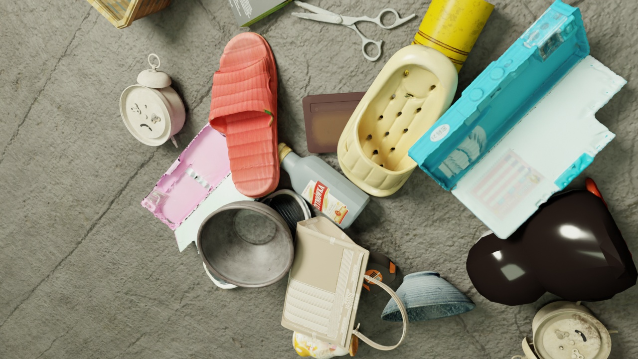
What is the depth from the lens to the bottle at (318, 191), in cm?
69.8
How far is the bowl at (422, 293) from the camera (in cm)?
68.0
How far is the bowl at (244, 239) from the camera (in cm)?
69.5
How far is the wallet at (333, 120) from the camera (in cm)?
67.4
